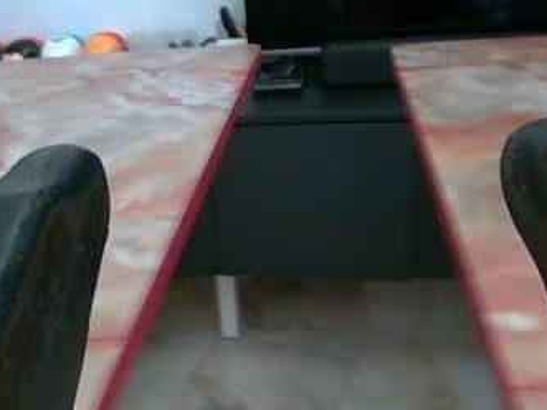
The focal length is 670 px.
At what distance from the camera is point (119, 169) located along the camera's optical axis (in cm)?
55.0

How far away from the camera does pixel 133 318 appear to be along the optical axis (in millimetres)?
346

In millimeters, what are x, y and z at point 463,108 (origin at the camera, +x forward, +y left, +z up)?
(674, -187, 96)

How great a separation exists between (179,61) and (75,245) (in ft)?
2.857

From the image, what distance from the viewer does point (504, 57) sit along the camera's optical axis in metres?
0.872

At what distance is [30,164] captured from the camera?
0.084 meters

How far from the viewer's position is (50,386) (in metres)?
0.072

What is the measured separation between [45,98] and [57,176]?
0.755 meters

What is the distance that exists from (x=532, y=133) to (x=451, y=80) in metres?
0.708

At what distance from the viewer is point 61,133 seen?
652 millimetres

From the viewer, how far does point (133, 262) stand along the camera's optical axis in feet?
1.319

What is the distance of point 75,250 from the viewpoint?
3.22 inches

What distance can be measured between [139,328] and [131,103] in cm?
44.7

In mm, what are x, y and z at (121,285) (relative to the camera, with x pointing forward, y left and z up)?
(378, 87, -46)

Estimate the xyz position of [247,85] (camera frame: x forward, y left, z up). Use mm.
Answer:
(811, 33, 146)

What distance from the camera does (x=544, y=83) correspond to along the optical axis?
751 mm
